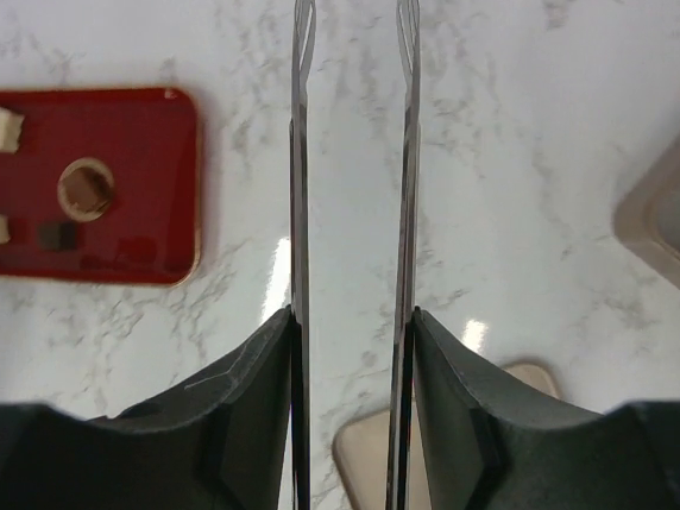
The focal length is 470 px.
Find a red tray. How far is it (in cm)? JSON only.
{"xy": [142, 130], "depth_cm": 40.4}
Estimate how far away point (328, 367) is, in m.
0.383
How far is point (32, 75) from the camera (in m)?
0.422
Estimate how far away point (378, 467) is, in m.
0.377
